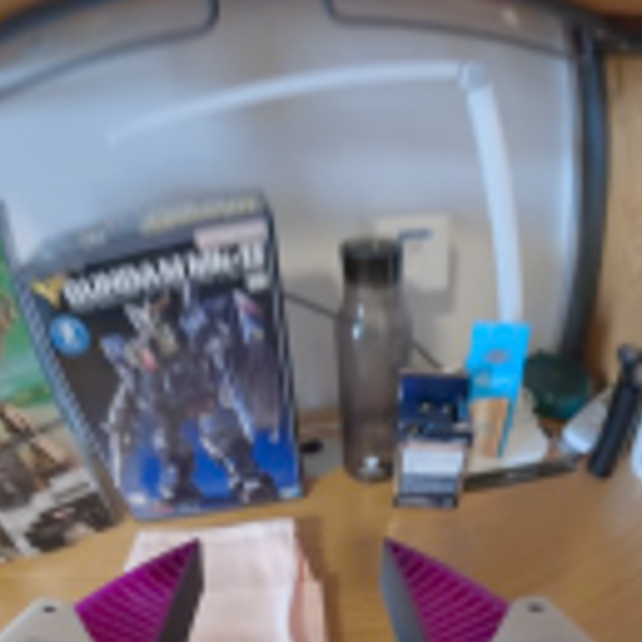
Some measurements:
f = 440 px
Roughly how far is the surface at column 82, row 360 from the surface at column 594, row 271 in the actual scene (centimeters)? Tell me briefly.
That's roughly 66.6 centimeters.

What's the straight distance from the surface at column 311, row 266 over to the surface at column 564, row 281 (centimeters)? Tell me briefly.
I get 40.2 centimeters.

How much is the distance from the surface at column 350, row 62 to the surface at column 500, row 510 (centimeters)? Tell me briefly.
Roughly 51.0 centimeters in a straight line.

